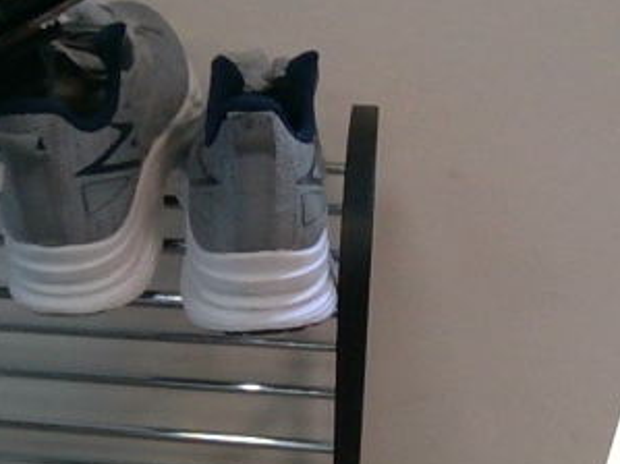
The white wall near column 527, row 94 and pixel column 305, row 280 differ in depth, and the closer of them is pixel column 305, row 280.
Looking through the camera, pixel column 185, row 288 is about 0.424 metres away.
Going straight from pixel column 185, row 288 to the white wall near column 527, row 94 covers 0.310 metres.
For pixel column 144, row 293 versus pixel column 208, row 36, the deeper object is pixel column 208, row 36.
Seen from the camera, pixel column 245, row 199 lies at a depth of 0.384 metres.
